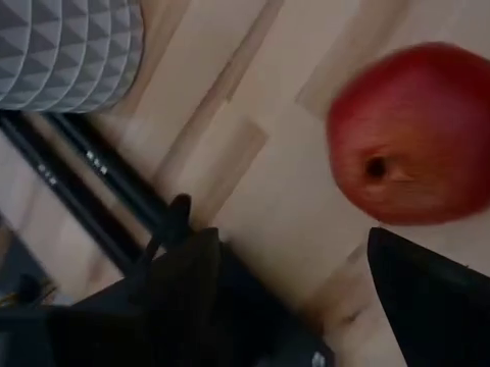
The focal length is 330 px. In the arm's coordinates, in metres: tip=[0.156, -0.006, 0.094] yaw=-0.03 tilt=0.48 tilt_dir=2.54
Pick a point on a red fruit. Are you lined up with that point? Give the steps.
Red fruit: at (427, 122)
Where the gripper would land: (356, 199)
Error right in the image ≈ 0.039 m
Error up in the image ≈ 0.043 m
Image right, in the arm's axes = (cos(yaw), sin(yaw)) = (cos(-0.03), sin(-0.03)) = (1.000, -0.030)
Image up, in the arm's axes = (-sin(yaw), cos(yaw)) = (0.030, 1.000)
Move = error right * image right + error up * image up = 0.039 * (1.000, -0.030) + 0.043 * (0.030, 1.000) = (0.040, 0.042) m
New position = tip + move = (0.156, -0.006) + (0.040, 0.042) = (0.196, 0.036) m
Length of the move = sqrt(0.040^2 + 0.042^2) = 0.058 m
Lined up (within 0.02 m)? 0.058 >= 0.02, so no
